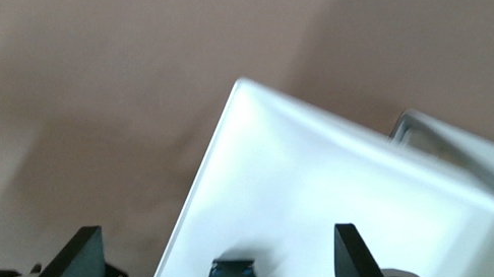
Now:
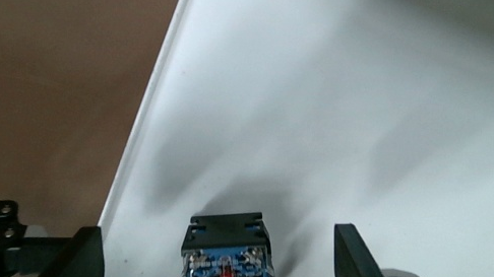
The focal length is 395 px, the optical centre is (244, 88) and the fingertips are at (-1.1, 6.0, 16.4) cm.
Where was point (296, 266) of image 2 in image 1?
out of view
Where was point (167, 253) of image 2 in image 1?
out of view
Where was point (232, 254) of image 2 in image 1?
out of view
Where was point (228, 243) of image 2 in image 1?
out of view
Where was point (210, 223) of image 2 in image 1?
[224, 266]
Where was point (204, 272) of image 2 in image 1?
out of view
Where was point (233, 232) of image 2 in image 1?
[236, 274]
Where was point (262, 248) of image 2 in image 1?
out of view
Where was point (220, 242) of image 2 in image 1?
out of view
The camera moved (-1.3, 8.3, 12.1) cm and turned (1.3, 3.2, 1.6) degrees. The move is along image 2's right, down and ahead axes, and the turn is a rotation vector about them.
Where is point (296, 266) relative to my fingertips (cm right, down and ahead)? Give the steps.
Same point in image 1: out of view, so can't triangulate
Depth by eye ≈ 18.5 cm
Right of the camera = (x - centre x) × depth / focal length = (296 - 244) × 18.5 / 395 = 2.4 cm
Down from the camera = (y - centre y) × depth / focal length = (266 - 88) × 18.5 / 395 = 8.3 cm
Offset = (right, down, depth) - fingertips = (2.4, 8.3, 18.5) - (-1.1, 6.0, 16.4) = (3.5, 2.3, 2.1) cm
Between the fingers? no
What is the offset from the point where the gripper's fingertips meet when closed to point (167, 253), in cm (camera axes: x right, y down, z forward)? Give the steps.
Same point in image 1: out of view, so can't triangulate
Depth by eye ≈ 18.3 cm
Right of the camera = (x - centre x) × depth / focal length = (167 - 244) × 18.3 / 395 = -3.6 cm
Down from the camera = (y - centre y) × depth / focal length = (253 - 88) × 18.3 / 395 = 7.6 cm
Offset = (right, down, depth) - fingertips = (-3.6, 7.6, 18.3) - (-1.1, 6.0, 16.4) = (-2.5, 1.6, 1.9) cm
Between the fingers? no
